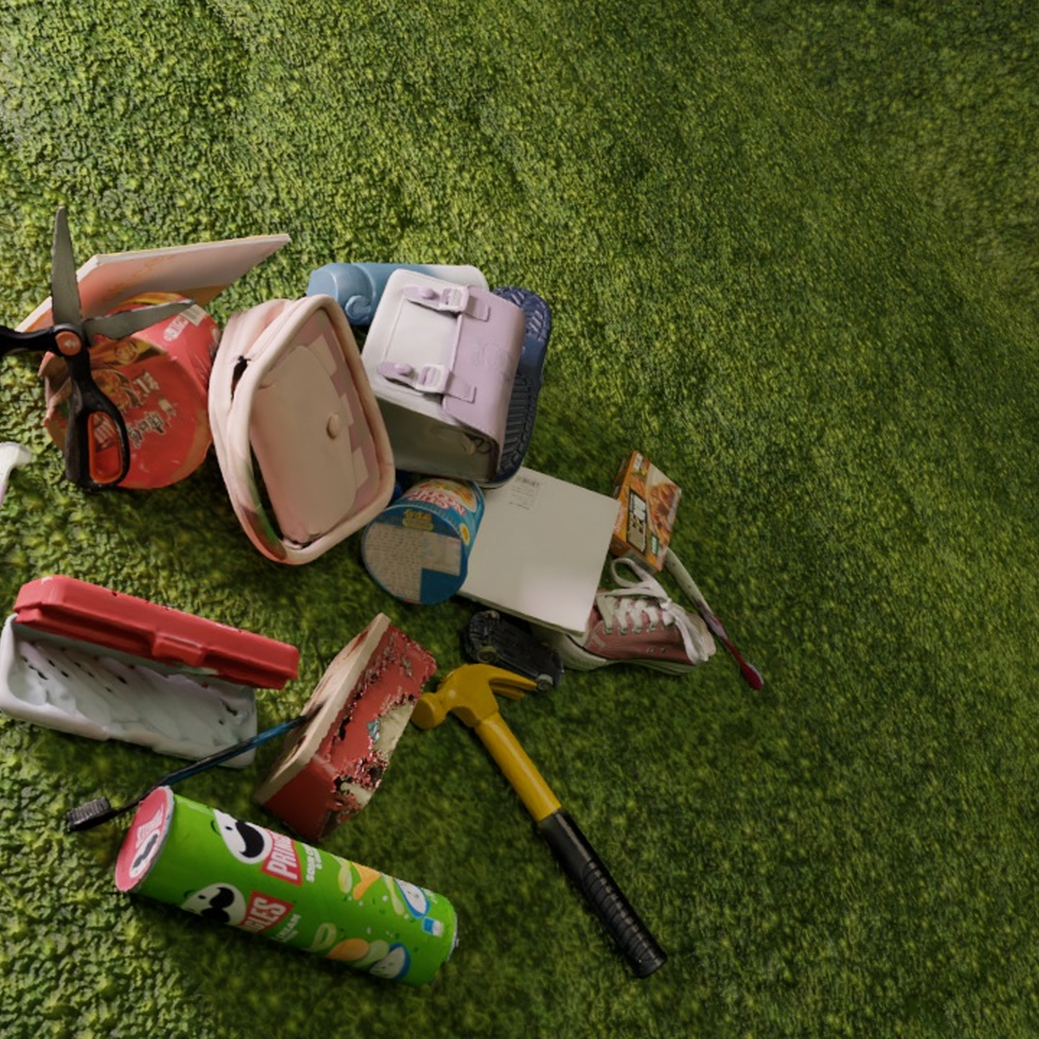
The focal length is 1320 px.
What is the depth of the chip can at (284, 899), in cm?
90.9
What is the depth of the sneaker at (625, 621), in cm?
129.6
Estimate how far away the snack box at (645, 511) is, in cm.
145.7
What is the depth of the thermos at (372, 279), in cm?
136.6
